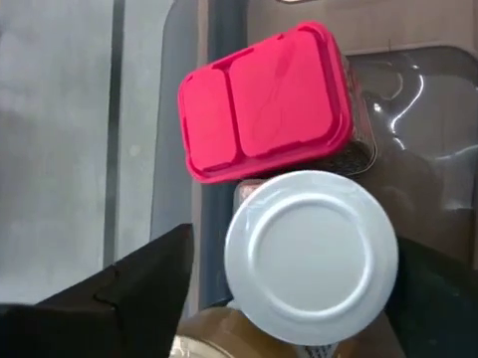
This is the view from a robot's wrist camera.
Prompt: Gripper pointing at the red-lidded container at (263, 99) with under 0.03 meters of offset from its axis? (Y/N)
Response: N.

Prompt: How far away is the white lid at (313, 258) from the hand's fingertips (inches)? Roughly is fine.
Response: About 1 inch.

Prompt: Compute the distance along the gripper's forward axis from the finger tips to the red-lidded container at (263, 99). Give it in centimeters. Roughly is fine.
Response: About 2 centimeters.

